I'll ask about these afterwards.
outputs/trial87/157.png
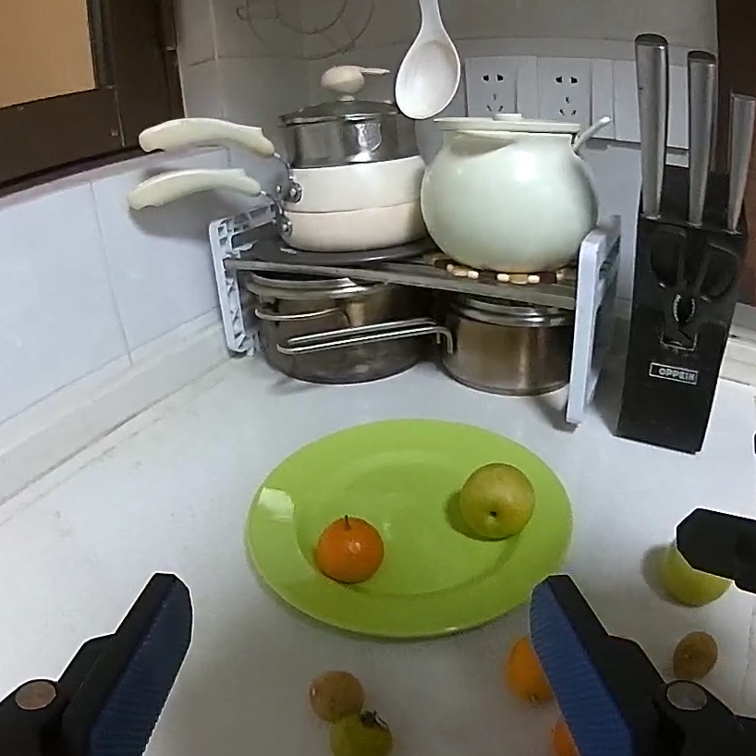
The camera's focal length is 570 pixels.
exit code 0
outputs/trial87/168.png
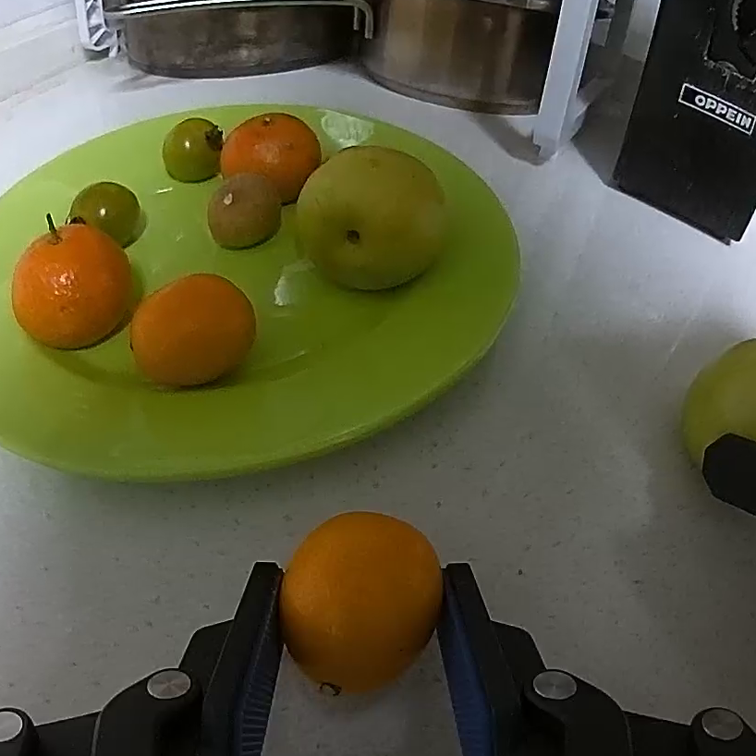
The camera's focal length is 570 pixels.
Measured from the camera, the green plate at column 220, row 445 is 13.8 centimeters away.
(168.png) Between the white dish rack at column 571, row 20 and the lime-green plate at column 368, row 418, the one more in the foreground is the lime-green plate.
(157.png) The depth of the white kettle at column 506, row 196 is 40.3 centimeters.
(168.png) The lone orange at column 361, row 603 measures 3.1 centimeters across.
